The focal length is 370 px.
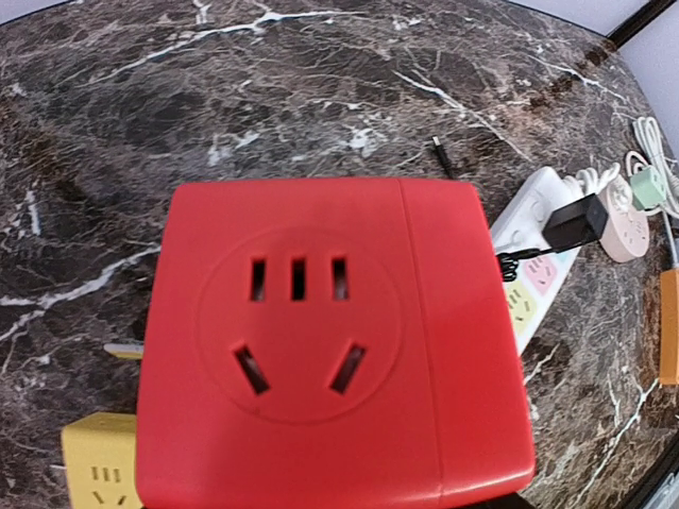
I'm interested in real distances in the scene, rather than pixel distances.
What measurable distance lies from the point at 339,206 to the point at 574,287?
35.0 centimetres

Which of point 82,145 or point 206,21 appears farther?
point 206,21

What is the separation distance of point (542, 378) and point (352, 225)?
30.6 centimetres

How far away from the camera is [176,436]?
0.044 metres

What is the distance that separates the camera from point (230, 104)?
0.264 meters

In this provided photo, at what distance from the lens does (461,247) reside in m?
0.063

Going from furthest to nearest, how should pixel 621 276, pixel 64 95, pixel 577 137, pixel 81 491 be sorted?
1. pixel 577 137
2. pixel 621 276
3. pixel 64 95
4. pixel 81 491

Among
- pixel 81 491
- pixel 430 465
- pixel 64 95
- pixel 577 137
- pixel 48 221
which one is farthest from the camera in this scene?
pixel 577 137

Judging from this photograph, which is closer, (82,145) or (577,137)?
(82,145)

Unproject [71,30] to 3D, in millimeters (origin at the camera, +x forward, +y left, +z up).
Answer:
(241, 260, 221)

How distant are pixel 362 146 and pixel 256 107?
91mm

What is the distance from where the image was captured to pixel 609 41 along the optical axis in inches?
21.22

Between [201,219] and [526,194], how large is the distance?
297mm

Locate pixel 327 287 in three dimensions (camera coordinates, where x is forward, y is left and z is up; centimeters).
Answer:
(5.6, 0.2, -0.5)

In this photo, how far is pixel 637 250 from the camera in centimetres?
32.6

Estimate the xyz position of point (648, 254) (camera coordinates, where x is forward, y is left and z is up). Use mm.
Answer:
(378, -427, 1)

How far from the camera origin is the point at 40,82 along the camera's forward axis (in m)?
0.223

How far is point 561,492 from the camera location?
26.0 centimetres

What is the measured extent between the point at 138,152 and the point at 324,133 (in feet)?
0.477

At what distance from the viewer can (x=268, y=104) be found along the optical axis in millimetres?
273

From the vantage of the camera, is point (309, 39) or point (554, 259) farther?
point (309, 39)

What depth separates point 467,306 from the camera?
5.7 centimetres

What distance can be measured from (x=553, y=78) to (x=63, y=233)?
575 mm
